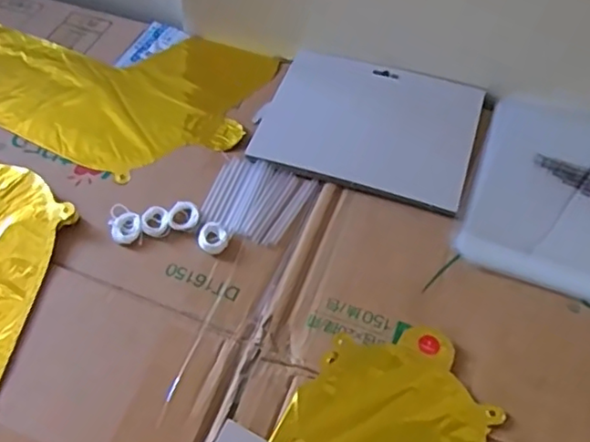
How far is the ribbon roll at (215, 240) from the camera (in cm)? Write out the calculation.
Edge pixels: (213, 221), (213, 255)
Real size ≈ 2.9 cm
Apparent size = 255 - 221 = 34 px
Focal length ≈ 620 px
Depth = focal length × real size / apparent size = 620 × 2.9 / 34 = 52.9 cm
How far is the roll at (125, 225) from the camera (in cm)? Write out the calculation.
Edge pixels: (119, 204), (119, 244)
Real size ≈ 3.5 cm
Apparent size = 244 - 204 = 40 px
Depth = focal length × real size / apparent size = 620 × 3.5 / 40 = 54.2 cm
